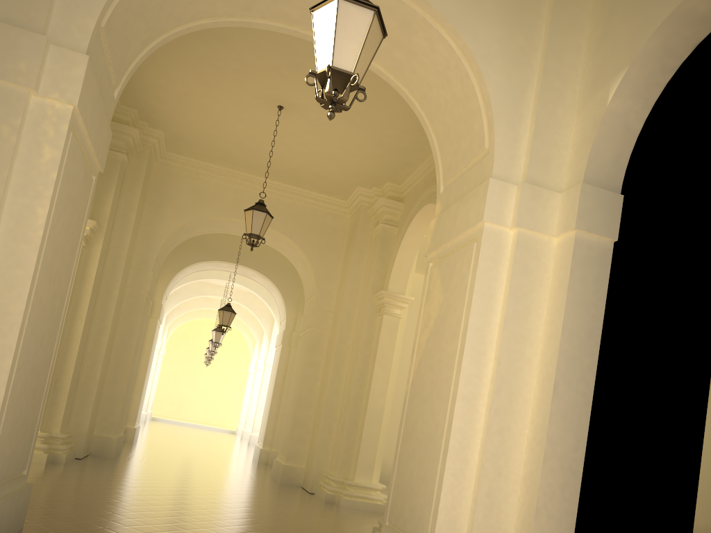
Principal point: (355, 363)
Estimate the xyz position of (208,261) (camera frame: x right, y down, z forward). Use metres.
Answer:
(-4.31, -2.98, 17.86)

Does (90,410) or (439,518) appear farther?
(90,410)

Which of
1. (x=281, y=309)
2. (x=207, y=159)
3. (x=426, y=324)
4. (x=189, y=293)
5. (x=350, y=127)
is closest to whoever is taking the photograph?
(x=426, y=324)

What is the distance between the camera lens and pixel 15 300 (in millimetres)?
4588

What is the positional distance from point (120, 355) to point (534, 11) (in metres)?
10.1

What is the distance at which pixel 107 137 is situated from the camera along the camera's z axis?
604 centimetres

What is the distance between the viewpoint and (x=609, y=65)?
5455 mm

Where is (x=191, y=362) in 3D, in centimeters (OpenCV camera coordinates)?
(-1047, -5, 3893)

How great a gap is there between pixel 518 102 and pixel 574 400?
2888 millimetres

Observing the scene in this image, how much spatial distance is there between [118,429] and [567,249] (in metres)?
10.4

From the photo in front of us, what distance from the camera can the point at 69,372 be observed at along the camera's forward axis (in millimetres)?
10848

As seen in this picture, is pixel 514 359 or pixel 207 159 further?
pixel 207 159

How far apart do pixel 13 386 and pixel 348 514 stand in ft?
22.4

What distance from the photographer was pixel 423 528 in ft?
18.4

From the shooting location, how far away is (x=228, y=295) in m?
26.8

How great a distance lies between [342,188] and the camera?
13.3 m

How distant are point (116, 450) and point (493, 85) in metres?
10.6

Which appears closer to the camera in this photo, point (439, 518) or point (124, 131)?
point (439, 518)

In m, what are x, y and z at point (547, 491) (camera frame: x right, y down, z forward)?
(1.65, 1.10, 5.22)

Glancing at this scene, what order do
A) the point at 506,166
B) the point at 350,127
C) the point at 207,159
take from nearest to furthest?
1. the point at 506,166
2. the point at 350,127
3. the point at 207,159

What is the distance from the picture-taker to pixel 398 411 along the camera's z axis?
749 inches

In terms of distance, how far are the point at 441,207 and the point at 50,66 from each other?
402 centimetres

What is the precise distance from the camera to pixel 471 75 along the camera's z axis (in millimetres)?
5922
